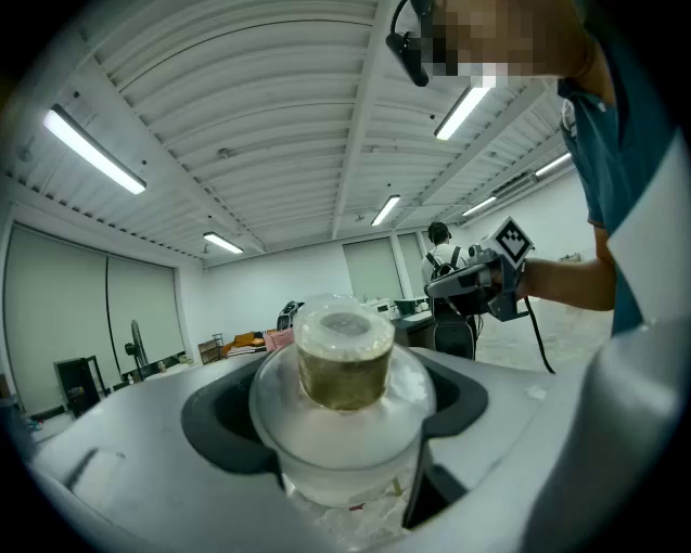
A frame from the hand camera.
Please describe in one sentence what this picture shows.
A wide-angle view from a gripper shows a translucent, rounded object with a cylindrical top held between its jaws, in a white-walled room where one person stands close by on the right and another stands farther back.
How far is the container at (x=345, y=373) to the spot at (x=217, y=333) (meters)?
Measured point to point, the container at (x=345, y=373) and the spot at (x=217, y=333) are 5.36 m apart.
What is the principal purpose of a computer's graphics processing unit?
It performs many calculations in parallel, chiefly to render images.
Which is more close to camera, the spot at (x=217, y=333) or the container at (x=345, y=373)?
Of the spot at (x=217, y=333) and the container at (x=345, y=373), nearest the camera position is the container at (x=345, y=373).
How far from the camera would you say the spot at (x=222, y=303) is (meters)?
The distance between the lens and the spot at (x=222, y=303) is 3.90 m.
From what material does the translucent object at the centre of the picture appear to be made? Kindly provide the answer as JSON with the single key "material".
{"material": "clear plastic or glass"}
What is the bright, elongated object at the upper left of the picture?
A ceiling light
